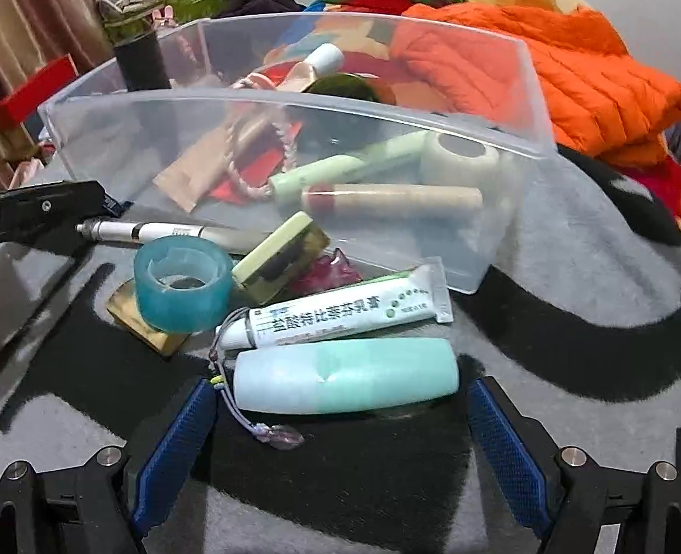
Query: Camera distance of the point at (91, 207)? Report lengths in millimeters. Roughly is fine.
Result: ~164 mm.
Query: Which of these is closer to the viewer: the point at (599, 273) or the point at (187, 530)?
Result: The point at (187, 530).
Query: camera to the point at (126, 255) distance pls
Report lengths in millimeters. Roughly is fine.
Result: ~163 mm.
Query: From this vantage point, how far off is the point at (307, 95)? Report lengths in millimeters. Roughly is fine.
Result: ~101 mm.
Query: I'm wondering how far the point at (126, 255) is from the point at (307, 95). Report lengths in millimeters. Roughly is fine.
Result: ~125 mm.
Query: I want to know how far the point at (149, 321) is from the camera. Report lengths in millimeters. Roughly is fine.
Result: ~120 mm.
Query: Given 80 mm, is the point at (377, 172) nearer the camera than that? Answer yes or no.
Result: No.
